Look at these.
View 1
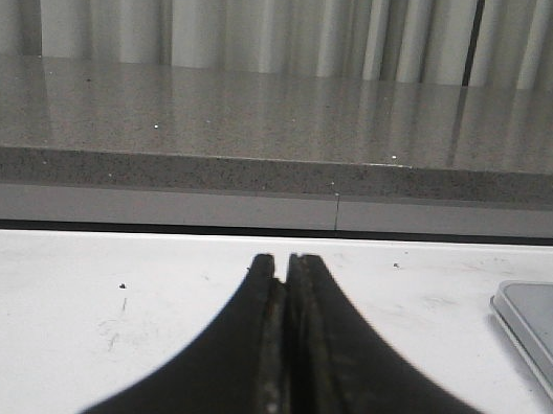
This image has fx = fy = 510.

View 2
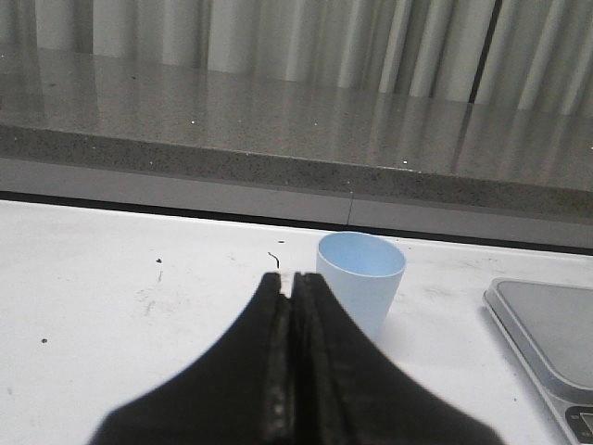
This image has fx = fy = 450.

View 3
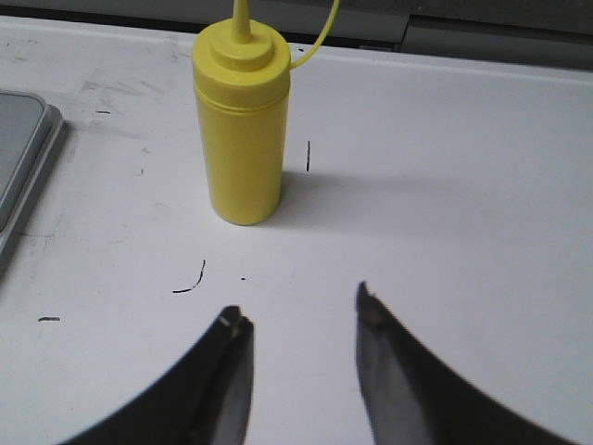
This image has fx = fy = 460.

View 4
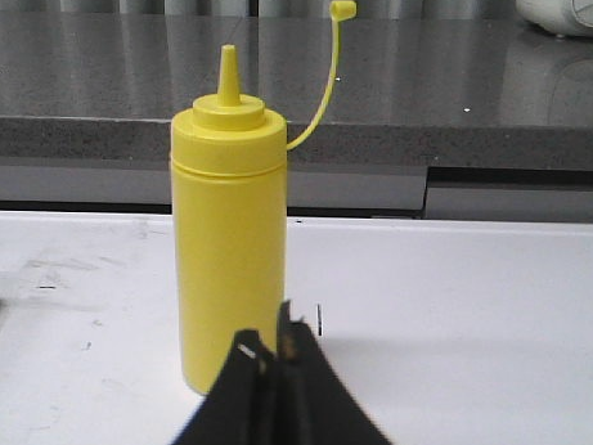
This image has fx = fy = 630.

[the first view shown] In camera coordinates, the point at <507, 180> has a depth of 58.6 cm.
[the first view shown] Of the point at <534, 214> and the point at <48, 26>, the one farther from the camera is the point at <48, 26>.
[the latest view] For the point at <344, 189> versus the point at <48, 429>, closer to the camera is the point at <48, 429>.
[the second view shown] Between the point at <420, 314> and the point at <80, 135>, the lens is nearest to the point at <420, 314>.
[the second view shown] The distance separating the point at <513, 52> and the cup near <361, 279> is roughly 104.7 cm.
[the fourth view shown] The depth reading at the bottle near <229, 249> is 32.7 cm.
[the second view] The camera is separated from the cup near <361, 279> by 35.1 cm.
